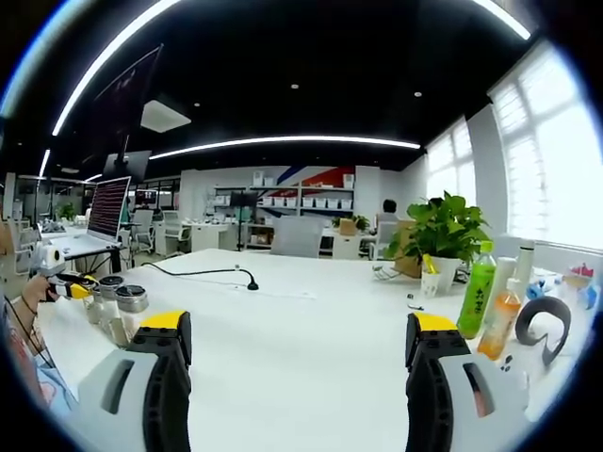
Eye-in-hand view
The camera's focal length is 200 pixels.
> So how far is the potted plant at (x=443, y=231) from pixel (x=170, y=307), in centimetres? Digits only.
82.8
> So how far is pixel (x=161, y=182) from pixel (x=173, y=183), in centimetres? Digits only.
49.4
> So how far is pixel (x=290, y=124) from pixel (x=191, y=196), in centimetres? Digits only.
366.7
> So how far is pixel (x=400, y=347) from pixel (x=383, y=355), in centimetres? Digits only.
4.8
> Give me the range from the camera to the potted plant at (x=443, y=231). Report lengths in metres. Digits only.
0.529
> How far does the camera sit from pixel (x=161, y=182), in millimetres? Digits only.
4932
